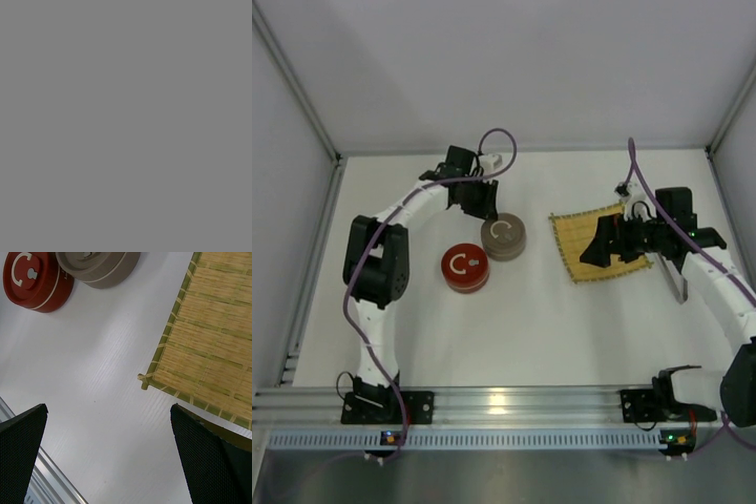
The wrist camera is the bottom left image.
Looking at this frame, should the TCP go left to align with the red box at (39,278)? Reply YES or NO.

YES

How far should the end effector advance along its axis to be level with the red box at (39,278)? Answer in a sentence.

The approach-axis offset between the TCP and the red box at (39,278) is 253 mm.

